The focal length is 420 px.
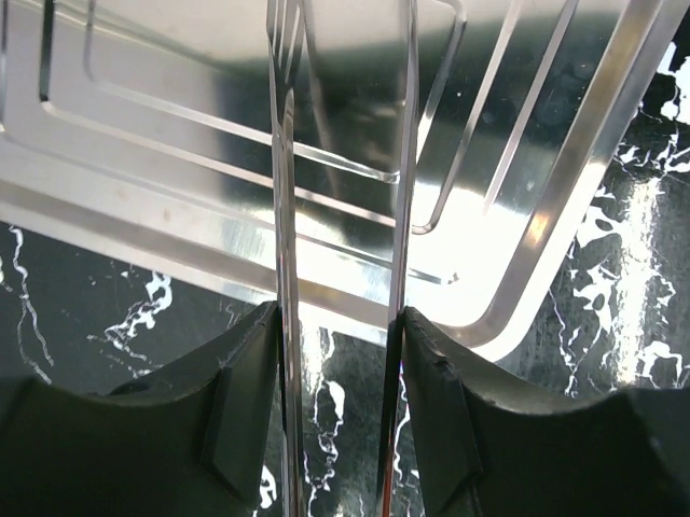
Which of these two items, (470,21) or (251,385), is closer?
(251,385)

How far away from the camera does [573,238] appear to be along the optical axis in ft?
0.712

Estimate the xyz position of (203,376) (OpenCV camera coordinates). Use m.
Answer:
(-0.028, 0.022, 0.082)

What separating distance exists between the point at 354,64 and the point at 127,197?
0.466 ft

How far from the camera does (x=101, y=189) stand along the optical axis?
0.232m

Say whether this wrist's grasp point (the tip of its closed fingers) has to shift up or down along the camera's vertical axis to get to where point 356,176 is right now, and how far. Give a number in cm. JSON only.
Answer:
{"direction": "up", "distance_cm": 6.4}

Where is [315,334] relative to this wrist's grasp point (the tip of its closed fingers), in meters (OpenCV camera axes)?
(-0.016, 0.023, 0.098)

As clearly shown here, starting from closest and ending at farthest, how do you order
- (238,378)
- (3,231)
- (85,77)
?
1. (238,378)
2. (85,77)
3. (3,231)

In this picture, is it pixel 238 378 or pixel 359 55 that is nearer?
pixel 238 378

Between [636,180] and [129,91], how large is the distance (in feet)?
0.855

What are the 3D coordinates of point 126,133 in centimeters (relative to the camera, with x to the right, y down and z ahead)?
(-11.7, -6.9, 22.2)

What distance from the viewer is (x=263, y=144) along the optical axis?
0.217 meters

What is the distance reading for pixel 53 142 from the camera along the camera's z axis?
227 mm

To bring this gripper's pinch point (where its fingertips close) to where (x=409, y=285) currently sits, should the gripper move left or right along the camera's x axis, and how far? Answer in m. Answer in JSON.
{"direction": "right", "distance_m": 0.036}

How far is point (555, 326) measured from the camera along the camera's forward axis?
23.2 centimetres

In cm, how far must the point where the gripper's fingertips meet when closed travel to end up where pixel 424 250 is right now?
9.1

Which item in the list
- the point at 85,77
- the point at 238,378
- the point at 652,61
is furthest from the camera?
the point at 85,77

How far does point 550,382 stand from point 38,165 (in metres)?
0.316

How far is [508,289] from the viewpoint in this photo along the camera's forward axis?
0.730 ft

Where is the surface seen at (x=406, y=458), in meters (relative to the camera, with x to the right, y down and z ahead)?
(0.039, 0.125, 0.267)

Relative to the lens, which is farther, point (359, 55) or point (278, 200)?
point (278, 200)

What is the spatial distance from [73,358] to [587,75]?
0.332 metres

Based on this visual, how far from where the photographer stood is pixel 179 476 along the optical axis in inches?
2.45

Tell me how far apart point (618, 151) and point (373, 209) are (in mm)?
123

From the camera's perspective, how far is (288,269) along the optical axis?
0.764 ft

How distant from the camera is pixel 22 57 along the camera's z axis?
0.708ft

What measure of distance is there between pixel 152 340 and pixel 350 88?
0.189 m
